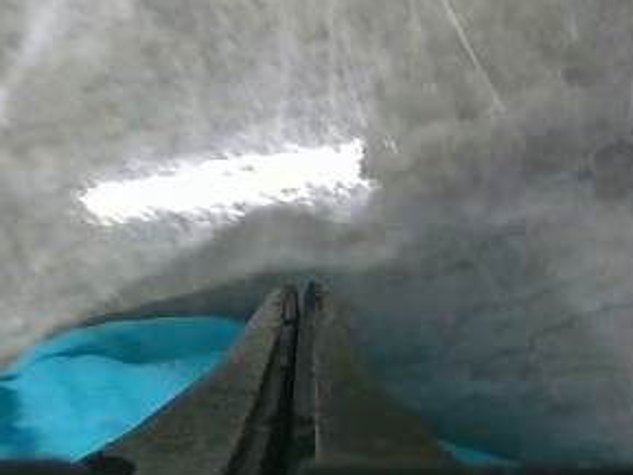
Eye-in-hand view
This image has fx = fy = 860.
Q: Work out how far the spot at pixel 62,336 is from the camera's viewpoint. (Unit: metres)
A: about 0.215 meters
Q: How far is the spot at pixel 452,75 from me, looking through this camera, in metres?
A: about 0.153 meters
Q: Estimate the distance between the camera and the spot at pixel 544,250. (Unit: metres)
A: about 0.165 meters
